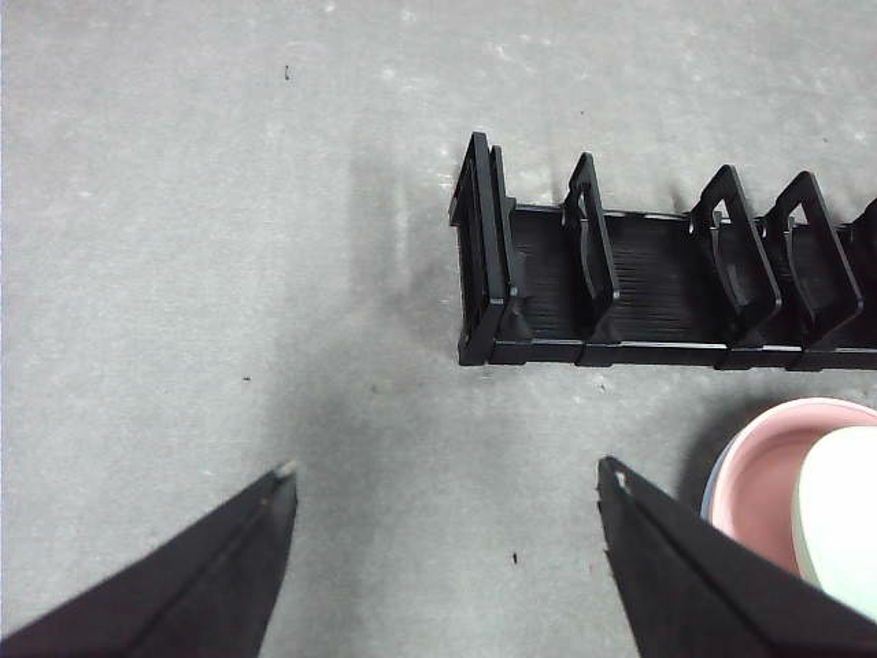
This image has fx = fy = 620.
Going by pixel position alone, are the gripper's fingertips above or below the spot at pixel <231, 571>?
above
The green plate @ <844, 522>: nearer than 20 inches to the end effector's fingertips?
yes
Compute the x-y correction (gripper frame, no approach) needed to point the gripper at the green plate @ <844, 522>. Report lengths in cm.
right: 20.5 centimeters; down: 13.8 centimeters
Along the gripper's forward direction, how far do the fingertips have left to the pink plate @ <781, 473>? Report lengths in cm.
21.8 centimeters
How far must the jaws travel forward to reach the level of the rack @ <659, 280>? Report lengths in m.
0.316 meters
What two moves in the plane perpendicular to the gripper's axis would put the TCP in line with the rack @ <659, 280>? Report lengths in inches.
right: 5.8 inches; down: 1.9 inches
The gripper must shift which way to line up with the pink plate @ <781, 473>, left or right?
right
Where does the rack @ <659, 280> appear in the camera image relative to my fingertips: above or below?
above
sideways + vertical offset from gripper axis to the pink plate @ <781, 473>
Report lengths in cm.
right: 19.9 centimeters; down: 14.2 centimeters
